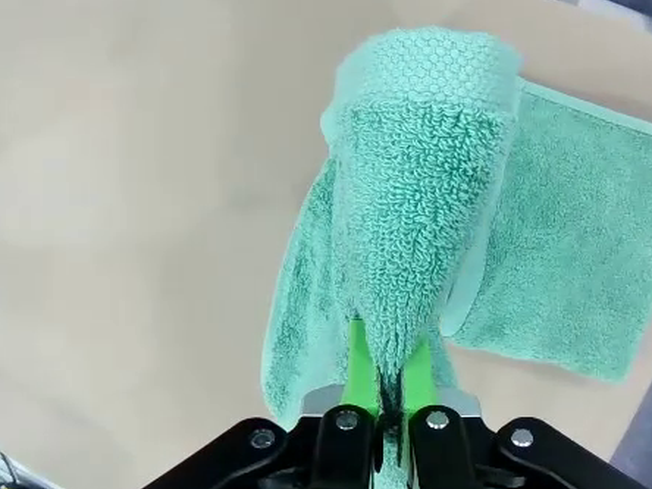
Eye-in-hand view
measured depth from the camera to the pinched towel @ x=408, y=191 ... 5.2 in
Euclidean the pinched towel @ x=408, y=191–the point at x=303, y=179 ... 10.3 in
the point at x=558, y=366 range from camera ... 13.8 in
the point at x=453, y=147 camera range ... 5.0 in
